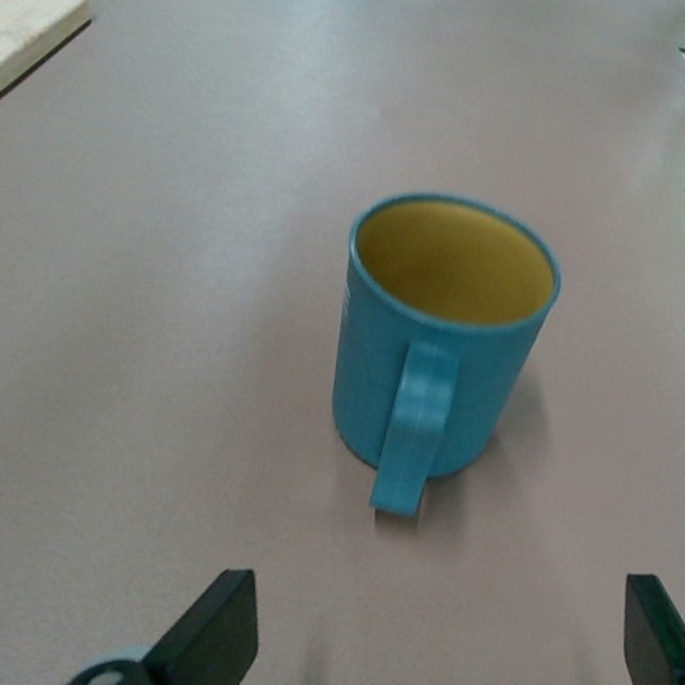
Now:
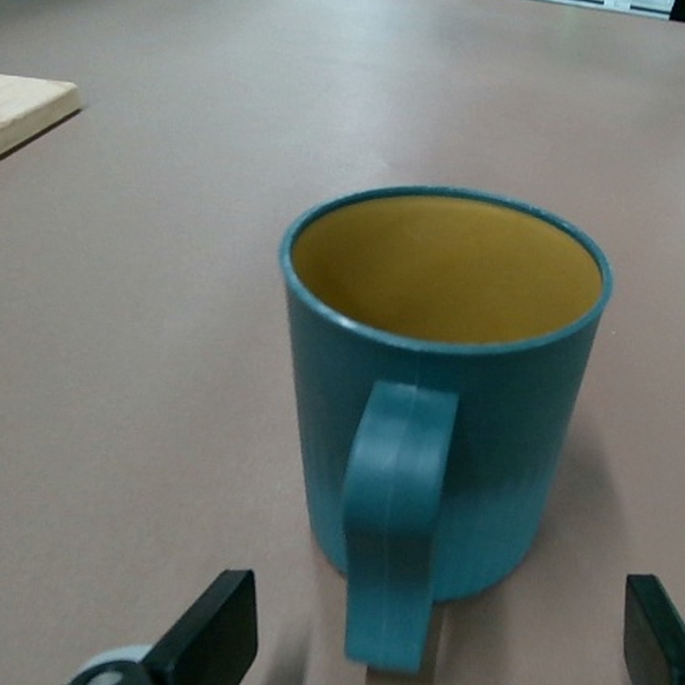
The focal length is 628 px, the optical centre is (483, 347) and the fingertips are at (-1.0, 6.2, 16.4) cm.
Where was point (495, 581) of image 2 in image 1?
[459, 468]
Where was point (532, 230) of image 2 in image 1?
[509, 236]
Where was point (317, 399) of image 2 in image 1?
[362, 346]
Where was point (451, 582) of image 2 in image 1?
[436, 467]
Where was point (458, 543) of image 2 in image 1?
[442, 443]
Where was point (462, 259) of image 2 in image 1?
[458, 247]
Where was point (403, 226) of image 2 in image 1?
[420, 221]
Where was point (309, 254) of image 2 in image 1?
[361, 240]
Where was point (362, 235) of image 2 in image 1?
[394, 225]
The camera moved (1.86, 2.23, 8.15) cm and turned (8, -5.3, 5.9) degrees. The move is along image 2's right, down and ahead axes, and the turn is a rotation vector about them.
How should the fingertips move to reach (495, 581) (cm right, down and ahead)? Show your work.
In image 1: (459, 468)
Lens distortion: small
Without the rotation = (459, 468) rotated by (-8, 5.3, -5.9) degrees = (535, 561)
Shift in x = 535 - 495 = 40 px
Pixels from centre = 535 - 483 = 52 px
Depth = (focal length * move right - pixels from centre * move ahead) / shift = (628 * 1.86 - 52 * 8.15) / 40 = (1168.08 - 423.8) / 40 = 744.28 / 40 = 18.6 cm
Right of the camera = (x - centre x) * depth / focal length = (495 - 483) * 18.6 / 628 = 0.4 cm
Down from the camera = (y - centre y) * depth / focal length = (581 - 347) * 18.6 / 628 = 6.9 cm
Offset = (right, down, depth) - fingertips = (0.4, 6.9, 18.6) - (-1.0, 6.2, 16.4) = (1.4, 0.7, 2.2) cm
Between the fingers? no
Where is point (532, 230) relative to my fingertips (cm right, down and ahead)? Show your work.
In image 1: (509, 236)
Lens distortion: small
Without the rotation = (509, 236) rotated by (-8, 5.3, -5.9) degrees = (560, 319)
Shift in y = 319 - 230 = 89 px
Pixels from centre = 319 - 347 = -28 px
Depth = (focal length * move down - pixels from centre * move ahead) / shift = (628 * 2.23 - (-28) * 8.15) / 89 = (1400.44 - (-228.2)) / 89 = 1628.64 / 89 = 18.3 cm
Right of the camera = (x - centre x) * depth / focal length = (532 - 483) * 18.3 / 628 = 1.4 cm
Down from the camera = (y - centre y) * depth / focal length = (230 - 347) * 18.3 / 628 = -3.4 cm
Offset = (right, down, depth) - fingertips = (1.4, -3.4, 18.3) - (-1.0, 6.2, 16.4) = (2.4, -9.6, 1.9) cm
Between the fingers? no
